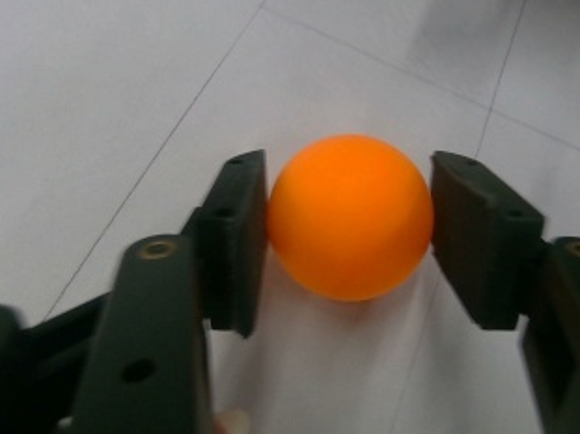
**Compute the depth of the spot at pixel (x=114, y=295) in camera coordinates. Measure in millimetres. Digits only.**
66

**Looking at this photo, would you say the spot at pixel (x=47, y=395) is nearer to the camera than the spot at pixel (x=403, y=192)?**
Yes.

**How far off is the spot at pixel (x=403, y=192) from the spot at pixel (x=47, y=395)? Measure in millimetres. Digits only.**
76

